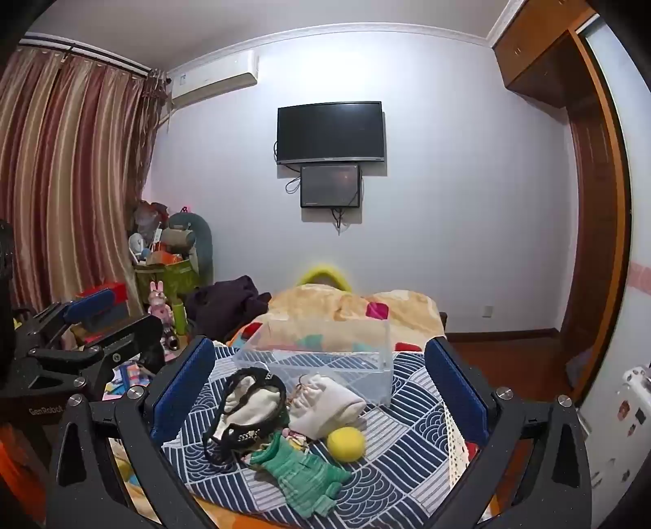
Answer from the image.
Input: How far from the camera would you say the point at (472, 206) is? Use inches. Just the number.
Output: 57.4
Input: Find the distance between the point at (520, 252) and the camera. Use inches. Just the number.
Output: 56.5
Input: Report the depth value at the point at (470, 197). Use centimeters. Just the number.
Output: 144.6
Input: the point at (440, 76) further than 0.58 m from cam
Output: yes
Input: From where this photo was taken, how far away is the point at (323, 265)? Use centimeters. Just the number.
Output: 176.5
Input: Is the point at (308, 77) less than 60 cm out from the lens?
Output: no
